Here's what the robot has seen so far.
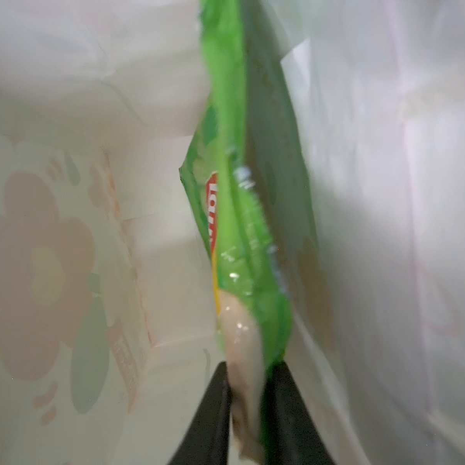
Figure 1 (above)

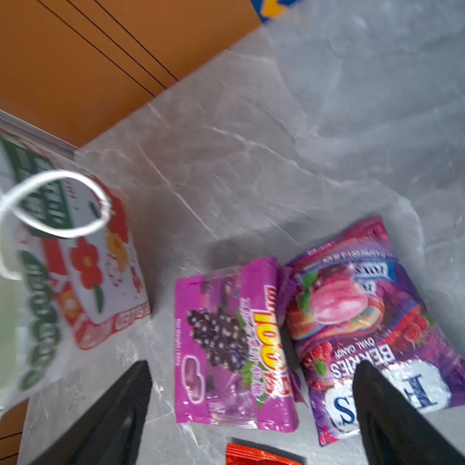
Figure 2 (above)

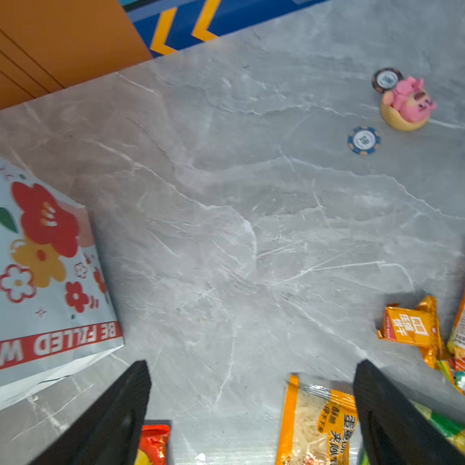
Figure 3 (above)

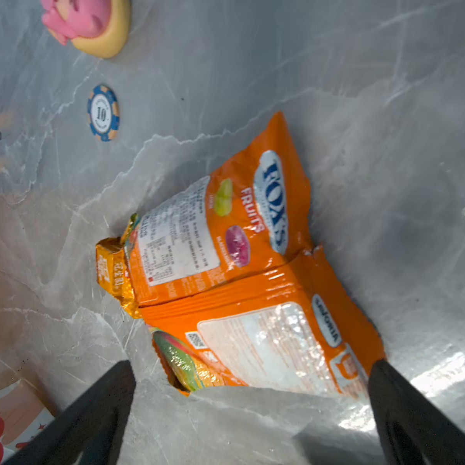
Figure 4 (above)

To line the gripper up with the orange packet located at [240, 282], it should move 0.3 centimetres to the left and 0.7 centimetres up.
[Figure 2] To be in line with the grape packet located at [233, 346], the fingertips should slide 1.3 centimetres to the left.
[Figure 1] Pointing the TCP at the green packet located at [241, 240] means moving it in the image up.
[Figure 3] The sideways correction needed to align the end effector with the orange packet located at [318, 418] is 7.3 centimetres to the right.
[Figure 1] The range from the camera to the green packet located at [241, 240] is 7.2 centimetres.
